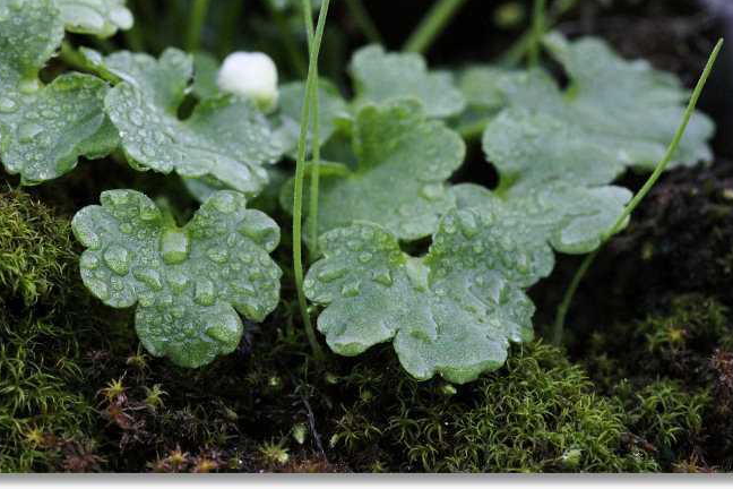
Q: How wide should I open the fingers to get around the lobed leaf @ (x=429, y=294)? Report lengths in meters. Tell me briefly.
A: Roughly 0.023 metres.
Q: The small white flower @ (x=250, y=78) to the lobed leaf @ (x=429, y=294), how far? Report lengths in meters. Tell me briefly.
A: My estimate is 0.037 metres.
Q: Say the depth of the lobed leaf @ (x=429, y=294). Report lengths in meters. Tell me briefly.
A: 0.105 metres or so.
